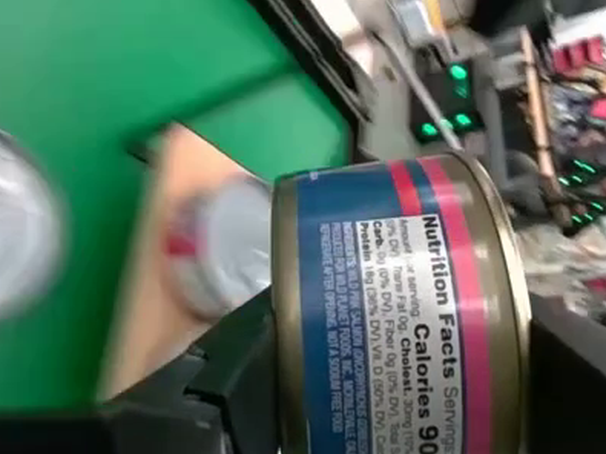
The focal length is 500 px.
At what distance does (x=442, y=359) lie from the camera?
0.083m

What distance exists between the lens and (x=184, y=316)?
0.276 metres

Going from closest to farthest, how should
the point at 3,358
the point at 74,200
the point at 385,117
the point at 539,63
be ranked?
the point at 3,358 → the point at 74,200 → the point at 385,117 → the point at 539,63

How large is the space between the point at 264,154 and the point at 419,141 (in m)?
2.873

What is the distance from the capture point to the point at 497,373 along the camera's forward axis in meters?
0.083

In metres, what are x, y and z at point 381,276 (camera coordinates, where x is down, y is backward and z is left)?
(0.009, -0.087, -0.014)

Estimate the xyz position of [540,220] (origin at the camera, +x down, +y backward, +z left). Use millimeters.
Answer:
(-46, -3195, -1586)

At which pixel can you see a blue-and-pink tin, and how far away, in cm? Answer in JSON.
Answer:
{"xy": [404, 336], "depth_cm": 8.4}

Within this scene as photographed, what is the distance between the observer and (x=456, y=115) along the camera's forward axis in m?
3.064

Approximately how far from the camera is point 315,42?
540 millimetres

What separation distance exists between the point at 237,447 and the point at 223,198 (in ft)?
0.685

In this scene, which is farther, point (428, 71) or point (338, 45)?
point (428, 71)

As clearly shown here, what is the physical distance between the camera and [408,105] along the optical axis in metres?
3.163

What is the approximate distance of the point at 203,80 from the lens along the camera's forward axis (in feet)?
1.301

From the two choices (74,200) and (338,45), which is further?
(338,45)

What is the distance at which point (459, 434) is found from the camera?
0.084m

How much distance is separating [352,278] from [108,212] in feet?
0.819

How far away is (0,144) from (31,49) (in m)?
0.085
